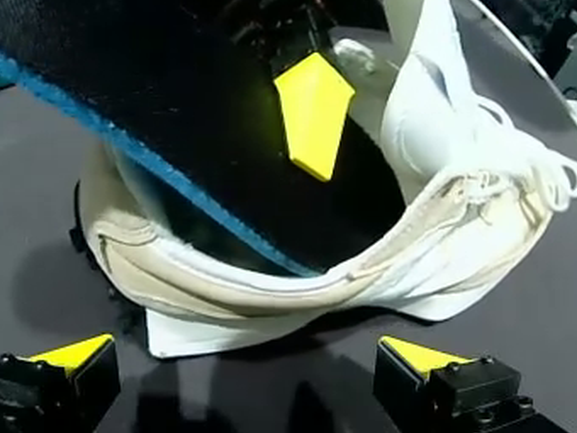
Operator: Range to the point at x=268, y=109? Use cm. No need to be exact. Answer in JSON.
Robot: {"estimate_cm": 11}
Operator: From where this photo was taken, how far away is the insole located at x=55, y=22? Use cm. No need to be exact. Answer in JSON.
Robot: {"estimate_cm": 6}
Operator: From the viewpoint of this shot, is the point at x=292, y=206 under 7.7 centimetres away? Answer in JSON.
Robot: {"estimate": false}
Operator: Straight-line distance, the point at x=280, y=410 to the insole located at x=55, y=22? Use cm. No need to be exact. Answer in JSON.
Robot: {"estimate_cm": 18}
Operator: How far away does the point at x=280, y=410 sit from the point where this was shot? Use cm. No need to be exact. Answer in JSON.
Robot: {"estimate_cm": 16}
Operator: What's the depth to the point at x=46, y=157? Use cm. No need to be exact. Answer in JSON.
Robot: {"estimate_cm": 22}
